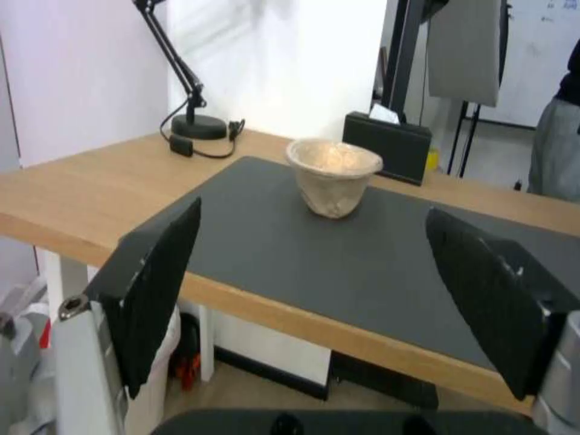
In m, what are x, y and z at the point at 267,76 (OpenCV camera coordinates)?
(-0.066, -0.327, 0.900)

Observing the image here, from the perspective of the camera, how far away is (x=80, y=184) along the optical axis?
44.1cm

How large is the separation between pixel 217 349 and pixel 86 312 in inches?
49.20

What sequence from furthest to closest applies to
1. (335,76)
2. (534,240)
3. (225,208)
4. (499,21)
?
(499,21) → (335,76) → (534,240) → (225,208)

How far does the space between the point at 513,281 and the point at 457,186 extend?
74.6 centimetres

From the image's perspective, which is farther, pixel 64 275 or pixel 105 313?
pixel 64 275

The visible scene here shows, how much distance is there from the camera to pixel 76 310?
2.88 inches

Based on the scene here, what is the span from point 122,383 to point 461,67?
2.06m

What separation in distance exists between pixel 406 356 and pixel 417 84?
2.72 metres

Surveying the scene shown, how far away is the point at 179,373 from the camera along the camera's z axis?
1.11m

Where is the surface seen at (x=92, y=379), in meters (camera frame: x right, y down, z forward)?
(-0.041, 0.025, 0.061)

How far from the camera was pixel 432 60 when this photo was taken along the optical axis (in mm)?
1884

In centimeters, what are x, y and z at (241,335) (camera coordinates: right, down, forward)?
(-19.3, 35.6, 119.2)

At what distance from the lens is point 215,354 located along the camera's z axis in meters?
1.23

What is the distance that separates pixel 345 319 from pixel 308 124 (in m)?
0.68

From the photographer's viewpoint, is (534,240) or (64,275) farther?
(534,240)

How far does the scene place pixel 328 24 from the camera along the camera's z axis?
0.82 meters

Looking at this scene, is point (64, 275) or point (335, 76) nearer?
point (64, 275)

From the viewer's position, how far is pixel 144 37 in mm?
903

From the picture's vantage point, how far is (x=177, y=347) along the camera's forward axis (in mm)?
1133

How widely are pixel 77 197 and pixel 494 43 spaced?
6.087 feet

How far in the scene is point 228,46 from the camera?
2.988ft

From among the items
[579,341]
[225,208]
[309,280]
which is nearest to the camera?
[579,341]
